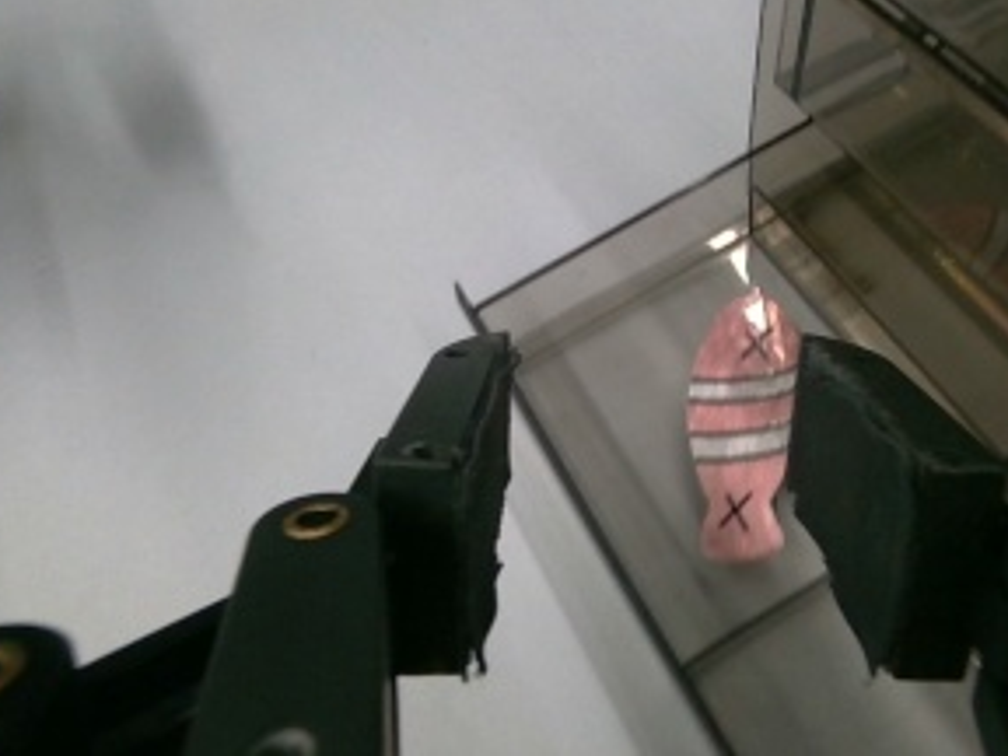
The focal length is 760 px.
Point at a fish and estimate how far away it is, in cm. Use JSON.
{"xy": [740, 425], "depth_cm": 14.9}
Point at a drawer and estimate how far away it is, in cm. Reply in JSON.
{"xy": [607, 351], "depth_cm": 16.7}
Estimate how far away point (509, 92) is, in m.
0.21
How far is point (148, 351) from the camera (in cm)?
18.8
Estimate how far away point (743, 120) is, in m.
0.20
